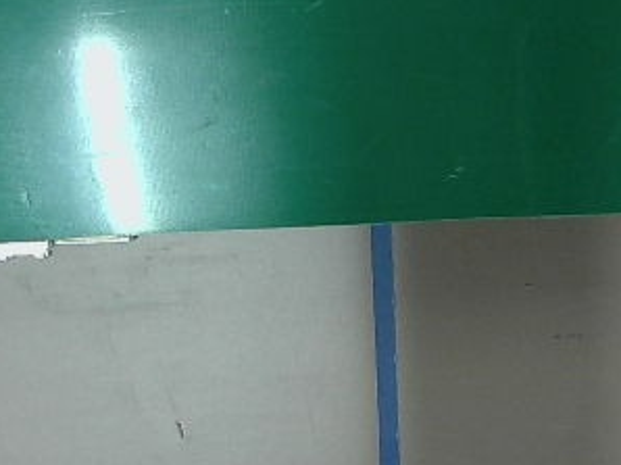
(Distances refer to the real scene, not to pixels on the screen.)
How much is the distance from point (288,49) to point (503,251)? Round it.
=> 15 centimeters
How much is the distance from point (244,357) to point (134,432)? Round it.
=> 7 centimeters
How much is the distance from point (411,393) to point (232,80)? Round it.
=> 19 centimeters
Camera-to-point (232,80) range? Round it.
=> 36 centimeters
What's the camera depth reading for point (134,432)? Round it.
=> 48 centimeters
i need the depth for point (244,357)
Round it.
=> 47 centimeters
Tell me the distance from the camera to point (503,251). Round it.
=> 45 centimeters
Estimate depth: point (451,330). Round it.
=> 46 centimeters
